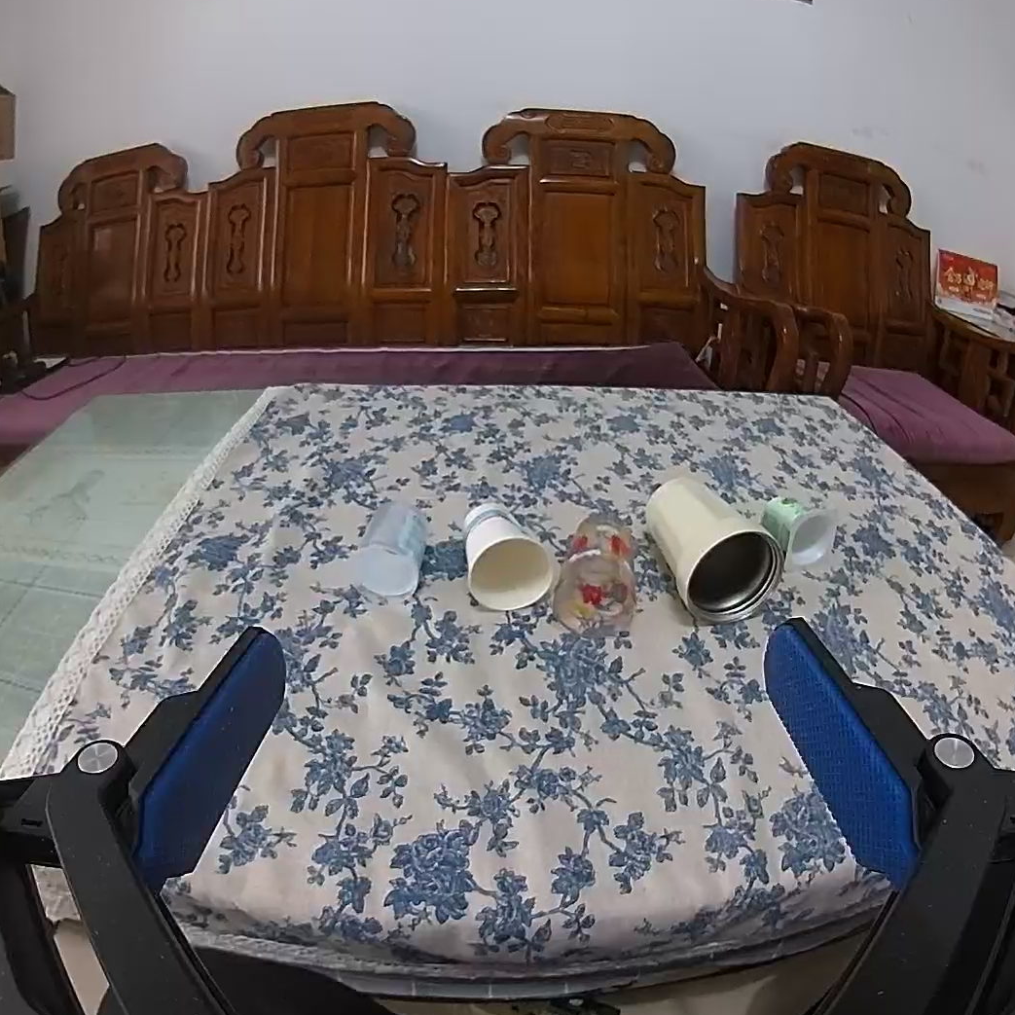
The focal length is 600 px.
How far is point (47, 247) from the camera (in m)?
1.415
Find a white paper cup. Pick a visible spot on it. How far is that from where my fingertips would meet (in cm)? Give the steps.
Where the fingertips would meet: pixel (525, 615), depth ≈ 13.1 cm
White paper cup: pixel (508, 564), depth ≈ 48.0 cm
Ahead = object depth - fingertip depth = 48.0 - 13.1 = 34.9 cm
Right of the fingertips ≈ -1.4 cm
Down from the fingertips ≈ 5.0 cm
Total distance = √(ahead² + right² + down²) = √(34.9² + (-1.4)² + 5.0²) = 35.3 cm
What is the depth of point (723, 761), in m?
0.352
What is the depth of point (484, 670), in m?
0.429
